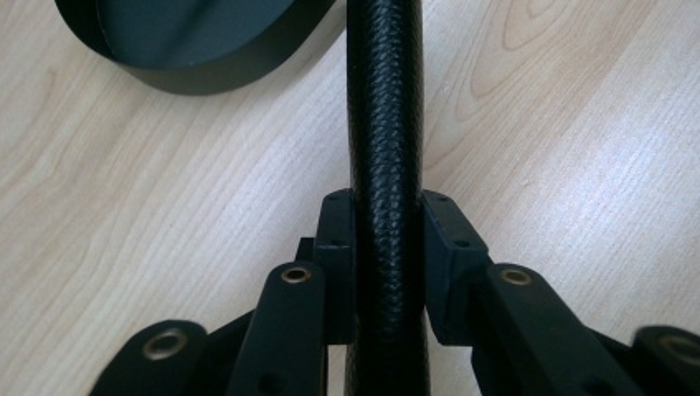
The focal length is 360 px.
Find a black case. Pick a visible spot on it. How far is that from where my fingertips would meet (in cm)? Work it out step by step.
Where the fingertips would meet: at (380, 222), depth ≈ 11.4 cm
Black case: at (383, 124), depth ≈ 9.6 cm
Forward = object depth - fingertip depth = 9.6 - 11.4 = -1.8 cm
Right of the fingertips ≈ -0.1 cm
Down from the fingertips ≈ -2.7 cm
Distance = √(forward² + right² + down²) = √((-1.8)² + (-0.1)² + (-2.7)²) = 3.2 cm
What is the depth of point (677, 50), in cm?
16.9
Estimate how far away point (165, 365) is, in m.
0.052
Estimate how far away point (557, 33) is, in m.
0.179
